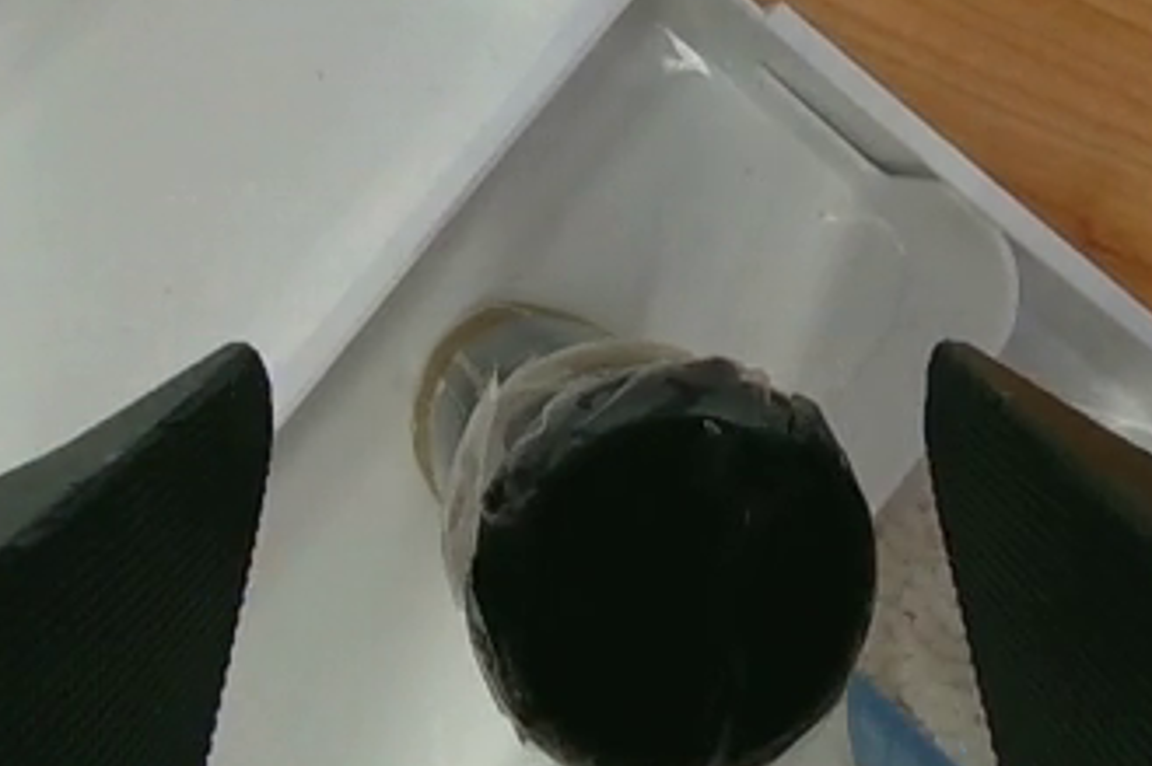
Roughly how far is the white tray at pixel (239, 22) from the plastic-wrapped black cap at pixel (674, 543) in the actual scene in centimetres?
12.9 cm.

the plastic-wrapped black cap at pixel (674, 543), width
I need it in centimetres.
3.9 cm.

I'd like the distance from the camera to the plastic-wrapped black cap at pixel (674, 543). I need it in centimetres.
12.8 cm.

